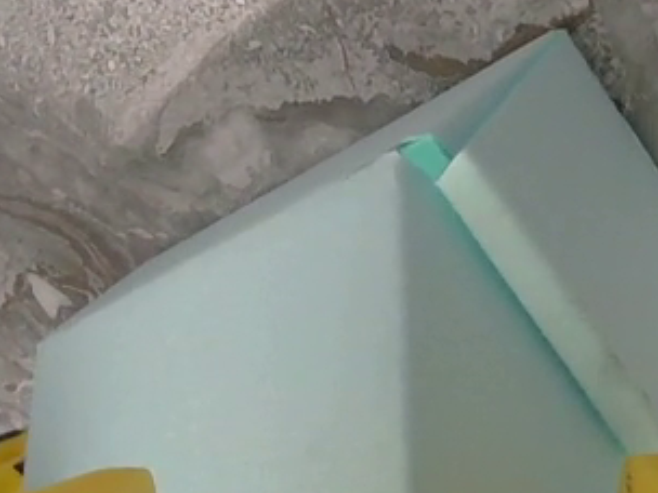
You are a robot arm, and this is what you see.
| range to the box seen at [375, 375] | 103 millimeters |
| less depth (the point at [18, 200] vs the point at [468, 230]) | the point at [468, 230] |
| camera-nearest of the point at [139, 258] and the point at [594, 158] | the point at [594, 158] |
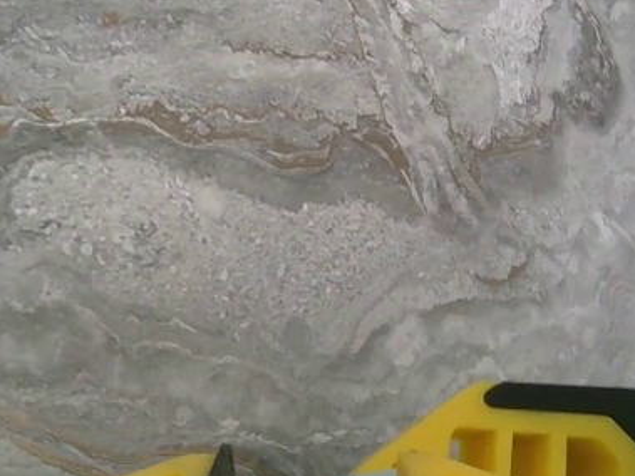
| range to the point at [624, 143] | 415 millimeters |
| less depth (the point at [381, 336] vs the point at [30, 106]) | the point at [30, 106] |
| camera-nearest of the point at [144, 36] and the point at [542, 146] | the point at [144, 36] |
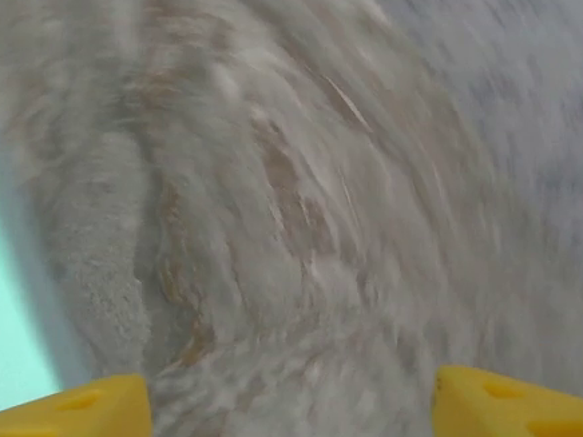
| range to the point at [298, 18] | 457 millimeters |
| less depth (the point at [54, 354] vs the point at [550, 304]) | the point at [54, 354] |
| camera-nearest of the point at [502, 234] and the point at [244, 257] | the point at [244, 257] |
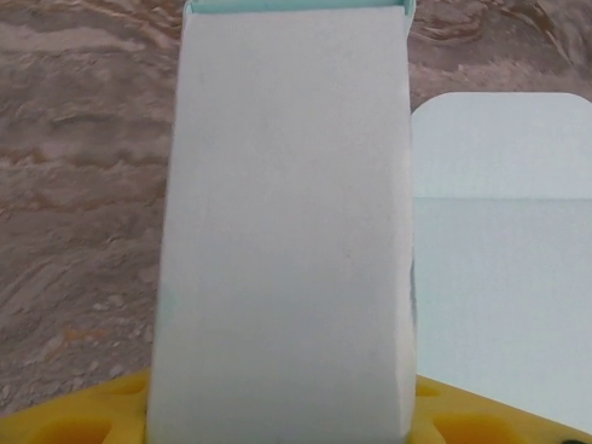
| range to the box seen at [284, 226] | 70 millimeters |
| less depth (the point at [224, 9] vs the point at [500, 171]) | the point at [224, 9] |
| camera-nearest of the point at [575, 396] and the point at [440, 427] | the point at [440, 427] |
